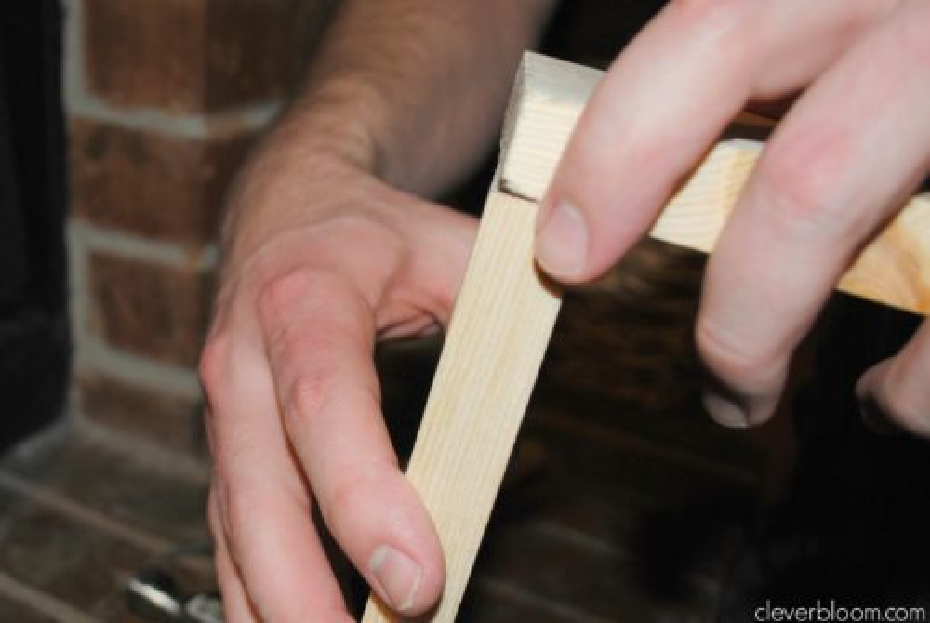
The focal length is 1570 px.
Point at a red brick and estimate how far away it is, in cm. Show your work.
Location: (151, 181)
Endpoints: (71, 170), (224, 190)
Apparent span = sqrt((224 - 71)^2 + (190 - 170)^2) = 154 px
True span ≈ 8.5 cm
Distance from the camera = focal length * true span / apparent span = 1570 * 8.5 / 154 = 86.7 cm
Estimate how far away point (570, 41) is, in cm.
93.7
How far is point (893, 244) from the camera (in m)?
0.372
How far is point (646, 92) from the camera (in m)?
0.352
